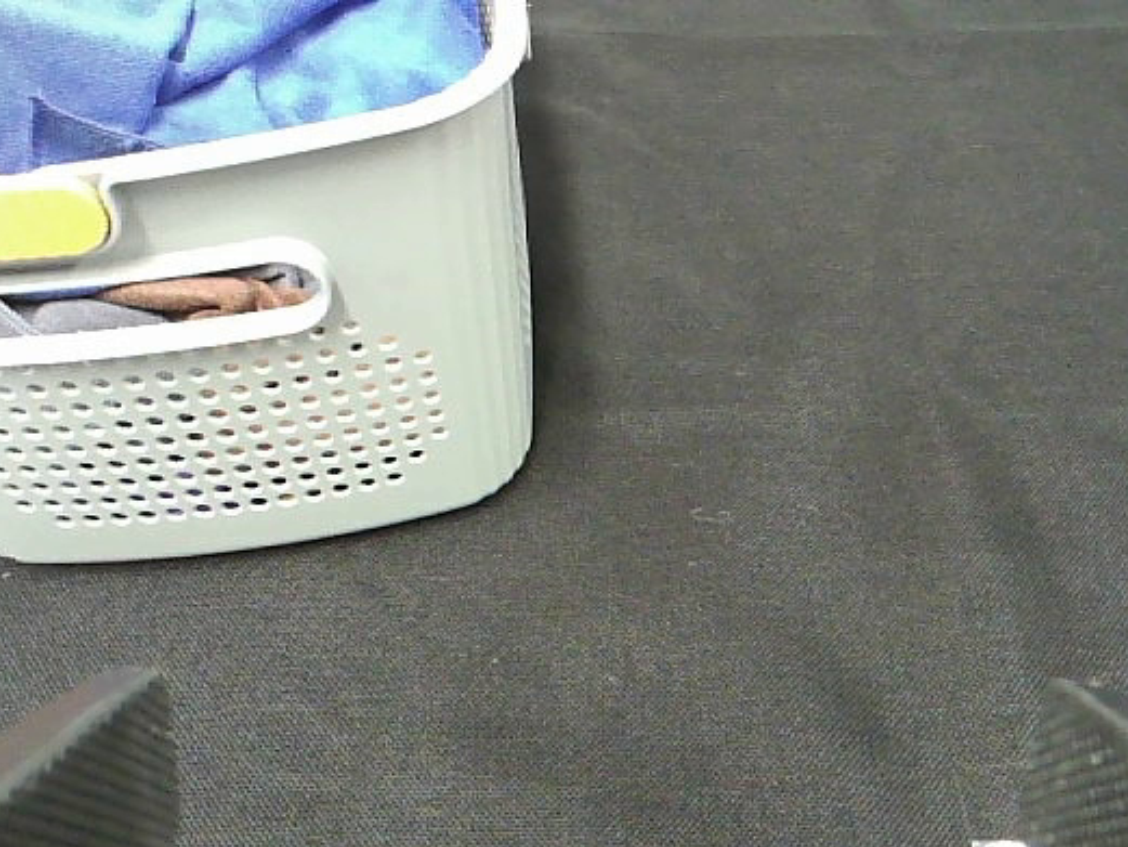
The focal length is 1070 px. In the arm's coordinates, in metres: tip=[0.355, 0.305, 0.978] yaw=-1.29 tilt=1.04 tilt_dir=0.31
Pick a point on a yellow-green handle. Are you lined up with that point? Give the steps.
Yellow-green handle: pixel (7, 219)
Where the gripper would land, going straight down: below the image
Offset right in the image ≈ -0.163 m
Offset up in the image ≈ 0.183 m
Image right, in the arm's axes = (cos(yaw), sin(yaw)) = (cos(-1.29), sin(-1.29)) = (0.277, -0.961)
Image up, in the arm's axes = (-sin(yaw), cos(yaw)) = (0.961, 0.277)
Move = offset right * image right + offset up * image up = -0.163 * (0.277, -0.961) + 0.183 * (0.961, 0.277) = (0.131, 0.207) m
Target = tip + move = (0.355, 0.305) + (0.131, 0.207) = (0.486, 0.512) m
Distance to move = sqrt(0.131^2 + 0.207^2) = 0.245 m
Lined up (within 0.02 m)? 0.245 >= 0.02, so no
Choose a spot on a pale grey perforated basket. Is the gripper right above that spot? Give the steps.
Pale grey perforated basket: pixel (247, 412)
Where the gripper would land, going straight down: below the image
Offset right in the image ≈ -0.130 m
Offset up in the image ≈ 0.199 m
Image right, in the arm's axes = (cos(yaw), sin(yaw)) = (cos(-1.29), sin(-1.29)) = (0.277, -0.961)
Image up, in the arm's axes = (-sin(yaw), cos(yaw)) = (0.961, 0.277)
Move = offset right * image right + offset up * image up = -0.130 * (0.277, -0.961) + 0.199 * (0.961, 0.277) = (0.155, 0.180) m
Target = tip + move = (0.355, 0.305) + (0.155, 0.180) = (0.510, 0.485) m
Distance to move = sqrt(0.155^2 + 0.180^2) = 0.238 m
Lined up (within 0.02 m)? 0.238 >= 0.02, so no
